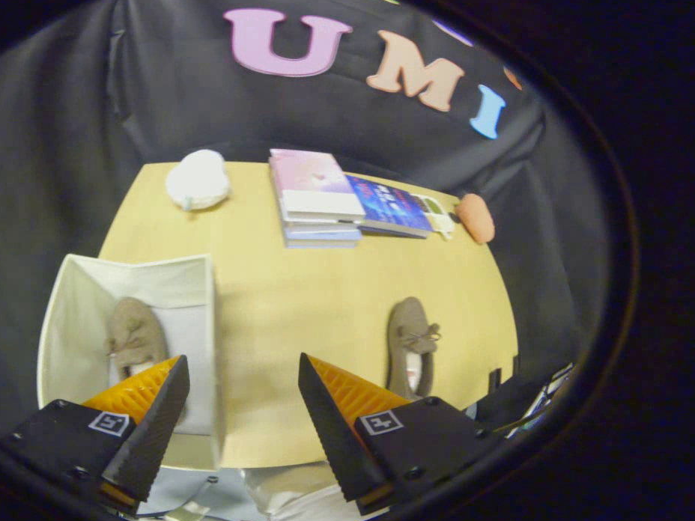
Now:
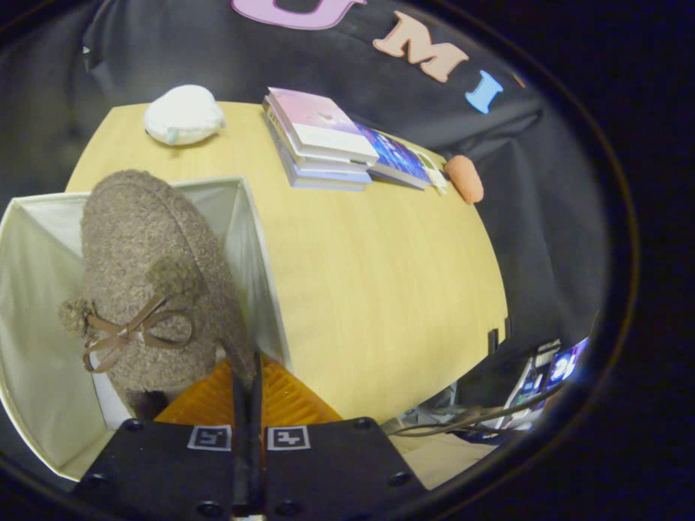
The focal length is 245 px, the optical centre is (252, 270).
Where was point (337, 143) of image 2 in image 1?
[323, 206]
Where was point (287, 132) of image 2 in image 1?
[280, 198]
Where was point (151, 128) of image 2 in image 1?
[170, 194]
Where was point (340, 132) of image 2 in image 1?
[329, 194]
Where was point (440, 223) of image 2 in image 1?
[442, 270]
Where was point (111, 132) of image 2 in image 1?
[142, 192]
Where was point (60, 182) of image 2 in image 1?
[100, 228]
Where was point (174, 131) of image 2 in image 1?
[188, 199]
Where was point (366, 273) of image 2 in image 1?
[345, 324]
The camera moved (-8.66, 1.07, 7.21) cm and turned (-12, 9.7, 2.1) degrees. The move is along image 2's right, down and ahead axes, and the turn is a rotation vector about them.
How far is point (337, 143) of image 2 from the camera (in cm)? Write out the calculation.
Same point in image 1: (323, 206)
Lens distortion: too large to triangulate
Estimated depth: about 33.6 cm
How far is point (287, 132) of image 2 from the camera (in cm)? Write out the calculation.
Same point in image 1: (280, 198)
Lens distortion: too large to triangulate
Estimated depth: about 35.3 cm
